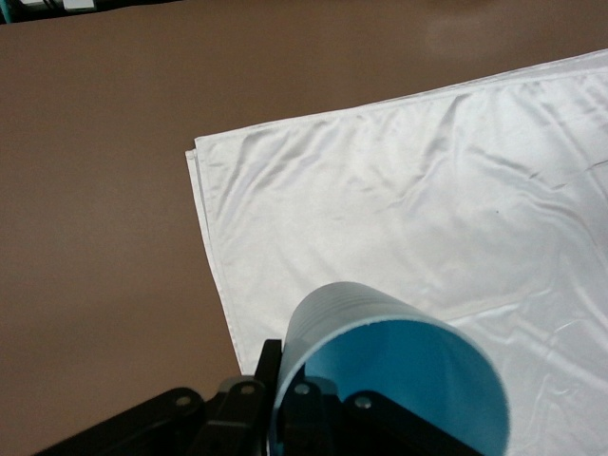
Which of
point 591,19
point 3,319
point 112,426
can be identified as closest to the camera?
point 112,426

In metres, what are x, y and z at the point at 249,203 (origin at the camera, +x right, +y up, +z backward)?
(-0.084, 0.041, -0.536)

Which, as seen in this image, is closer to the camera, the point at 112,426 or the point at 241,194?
the point at 112,426

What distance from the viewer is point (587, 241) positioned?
1.942 ft

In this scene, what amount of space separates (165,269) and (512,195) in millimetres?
541

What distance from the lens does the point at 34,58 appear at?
19.62 inches

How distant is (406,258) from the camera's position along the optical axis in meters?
0.566

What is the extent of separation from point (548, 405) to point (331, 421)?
26.81 inches

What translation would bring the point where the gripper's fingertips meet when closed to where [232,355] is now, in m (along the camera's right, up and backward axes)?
(-0.102, -0.123, -0.386)

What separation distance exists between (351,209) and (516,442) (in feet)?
1.578

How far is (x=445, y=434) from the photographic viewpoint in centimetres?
9.6

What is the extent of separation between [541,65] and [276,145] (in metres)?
0.428

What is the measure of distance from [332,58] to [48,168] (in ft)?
1.411

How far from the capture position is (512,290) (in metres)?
0.587

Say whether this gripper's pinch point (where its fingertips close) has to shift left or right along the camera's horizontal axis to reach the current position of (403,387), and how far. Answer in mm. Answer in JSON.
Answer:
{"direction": "right", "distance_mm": 60}

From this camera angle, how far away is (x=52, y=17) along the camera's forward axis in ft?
1.642

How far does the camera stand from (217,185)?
529mm

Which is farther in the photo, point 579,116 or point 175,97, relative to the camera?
point 579,116

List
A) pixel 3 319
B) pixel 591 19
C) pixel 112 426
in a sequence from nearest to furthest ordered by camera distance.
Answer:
pixel 112 426, pixel 3 319, pixel 591 19

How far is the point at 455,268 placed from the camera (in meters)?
0.574

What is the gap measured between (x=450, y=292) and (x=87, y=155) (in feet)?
1.883

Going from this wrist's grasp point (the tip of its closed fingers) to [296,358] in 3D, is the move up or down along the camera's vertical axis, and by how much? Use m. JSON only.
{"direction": "up", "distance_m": 0.018}

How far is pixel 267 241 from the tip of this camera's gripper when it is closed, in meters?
0.385

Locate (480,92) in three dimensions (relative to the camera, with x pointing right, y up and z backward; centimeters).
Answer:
(26.5, 21.3, -55.8)

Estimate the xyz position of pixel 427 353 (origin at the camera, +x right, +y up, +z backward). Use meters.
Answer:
(0.059, -0.060, -0.179)

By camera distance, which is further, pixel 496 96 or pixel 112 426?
pixel 496 96

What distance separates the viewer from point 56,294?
0.521 m
